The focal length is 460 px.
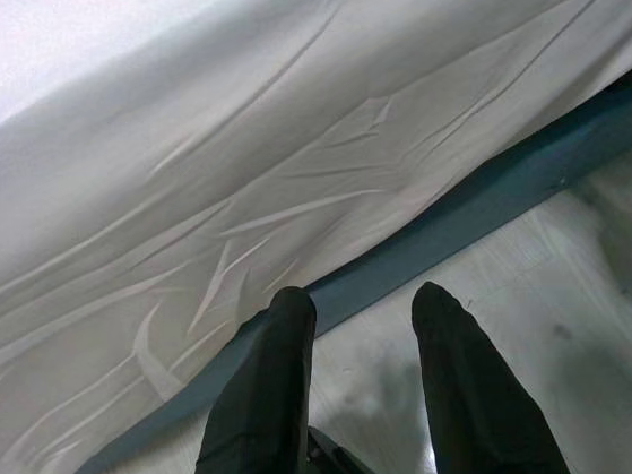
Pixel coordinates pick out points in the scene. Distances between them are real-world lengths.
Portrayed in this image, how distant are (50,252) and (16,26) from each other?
0.073m

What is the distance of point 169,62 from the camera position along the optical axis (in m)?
0.139

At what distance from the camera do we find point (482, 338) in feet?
0.268

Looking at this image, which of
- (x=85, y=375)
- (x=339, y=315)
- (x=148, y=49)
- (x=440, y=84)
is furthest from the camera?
(x=339, y=315)

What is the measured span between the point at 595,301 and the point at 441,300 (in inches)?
19.75

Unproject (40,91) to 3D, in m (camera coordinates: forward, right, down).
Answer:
(0.137, -0.081, -0.043)

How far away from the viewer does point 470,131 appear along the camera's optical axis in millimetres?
221

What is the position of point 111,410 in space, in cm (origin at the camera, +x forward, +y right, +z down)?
(25.9, -11.3, 9.6)

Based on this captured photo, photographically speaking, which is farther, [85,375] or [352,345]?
[352,345]

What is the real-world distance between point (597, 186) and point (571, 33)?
0.420 meters

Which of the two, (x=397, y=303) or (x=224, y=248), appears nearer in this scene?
(x=224, y=248)

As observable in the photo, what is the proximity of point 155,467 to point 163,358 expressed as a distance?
37.3cm

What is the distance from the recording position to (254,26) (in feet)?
0.465

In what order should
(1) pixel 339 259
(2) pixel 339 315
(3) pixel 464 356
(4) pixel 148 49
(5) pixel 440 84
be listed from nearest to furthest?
(3) pixel 464 356 → (4) pixel 148 49 → (5) pixel 440 84 → (1) pixel 339 259 → (2) pixel 339 315

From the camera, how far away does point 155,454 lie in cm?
54.6

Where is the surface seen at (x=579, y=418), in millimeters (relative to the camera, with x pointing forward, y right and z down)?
(472, 273, 187)

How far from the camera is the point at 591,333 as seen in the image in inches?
19.44

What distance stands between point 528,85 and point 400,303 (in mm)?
365

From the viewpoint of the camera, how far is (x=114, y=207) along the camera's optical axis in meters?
0.158

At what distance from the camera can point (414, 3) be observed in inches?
6.05

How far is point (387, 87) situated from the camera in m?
0.173

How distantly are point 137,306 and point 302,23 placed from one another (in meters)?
0.135

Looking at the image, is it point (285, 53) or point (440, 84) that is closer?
point (285, 53)
